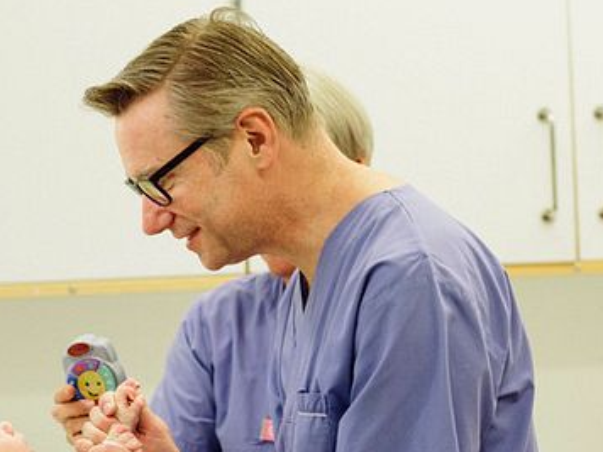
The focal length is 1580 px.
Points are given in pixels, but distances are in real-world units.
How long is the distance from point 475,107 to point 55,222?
31.6 inches

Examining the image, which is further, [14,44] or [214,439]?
[14,44]

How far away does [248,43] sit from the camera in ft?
5.15

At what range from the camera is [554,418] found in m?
3.33

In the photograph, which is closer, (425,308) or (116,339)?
(425,308)

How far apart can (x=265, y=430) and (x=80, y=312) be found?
1.20m

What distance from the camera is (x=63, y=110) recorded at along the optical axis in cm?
282

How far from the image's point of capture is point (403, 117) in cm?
292

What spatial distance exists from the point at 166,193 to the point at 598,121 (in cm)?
157

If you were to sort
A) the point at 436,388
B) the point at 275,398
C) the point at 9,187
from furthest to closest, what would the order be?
the point at 9,187 > the point at 275,398 > the point at 436,388

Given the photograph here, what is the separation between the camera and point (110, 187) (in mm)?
2840

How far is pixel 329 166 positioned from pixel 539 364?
1799 mm

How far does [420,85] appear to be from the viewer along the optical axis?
293 centimetres

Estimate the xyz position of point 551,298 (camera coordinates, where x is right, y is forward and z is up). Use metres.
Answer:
(0.53, 3.33, -0.15)

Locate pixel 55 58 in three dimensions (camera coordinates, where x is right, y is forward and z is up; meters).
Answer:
(-0.44, 2.82, 0.30)

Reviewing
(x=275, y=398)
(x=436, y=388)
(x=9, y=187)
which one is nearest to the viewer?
(x=436, y=388)

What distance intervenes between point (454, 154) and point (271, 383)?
1052 millimetres

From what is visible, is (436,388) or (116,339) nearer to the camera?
(436,388)

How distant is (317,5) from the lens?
2.90 m

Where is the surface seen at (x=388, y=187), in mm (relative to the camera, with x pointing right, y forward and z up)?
(91, 1641, 40)

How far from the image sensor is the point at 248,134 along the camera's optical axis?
155 centimetres

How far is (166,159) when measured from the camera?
1.57 m

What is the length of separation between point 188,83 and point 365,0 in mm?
1413
